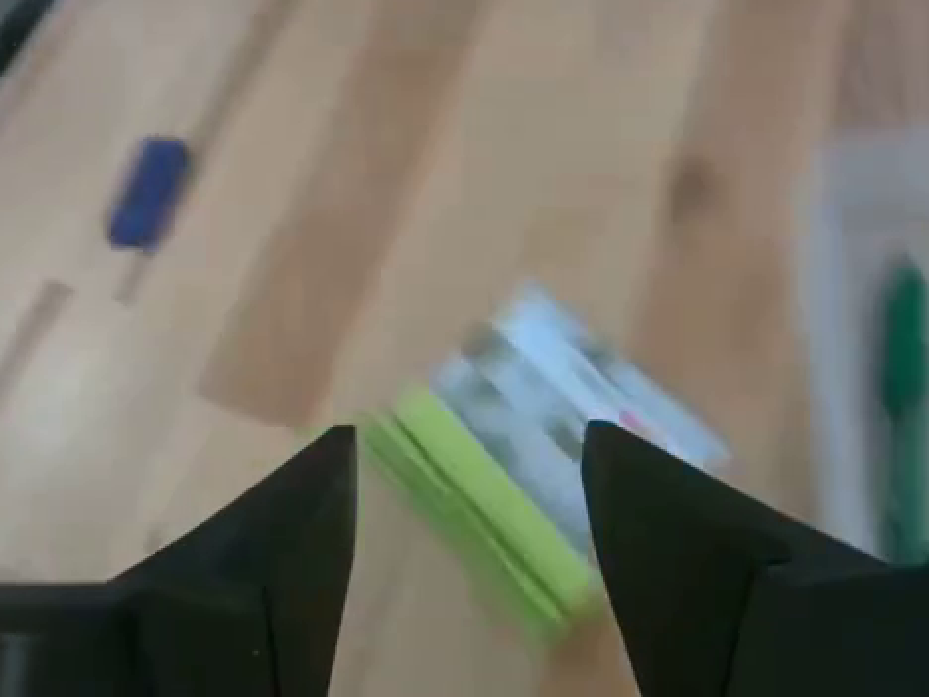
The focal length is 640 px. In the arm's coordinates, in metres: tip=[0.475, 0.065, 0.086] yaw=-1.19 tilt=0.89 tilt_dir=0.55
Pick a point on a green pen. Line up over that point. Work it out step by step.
Green pen: pixel (906, 348)
Spot straight below the gripper: (501, 545)
Offset right in the picture ≈ 0.115 m
Offset up in the picture ≈ 0.047 m
Picture right, in the arm's axes = (cos(yaw), sin(yaw)) = (cos(-1.19), sin(-1.19)) = (0.372, -0.928)
Picture up, in the arm's axes = (-sin(yaw), cos(yaw)) = (0.928, 0.372)
Move = offset right · picture right + offset up · picture up = 0.115 · (0.372, -0.928) + 0.047 · (0.928, 0.372) = (0.086, -0.089) m
Target = tip + move = (0.475, 0.065) + (0.086, -0.089) = (0.561, -0.024) m
Distance to move = √(0.086² + (-0.089)²) = 0.124 m
Lined up to begin with (within 0.02 m)? 0.124 ≥ 0.02, so no
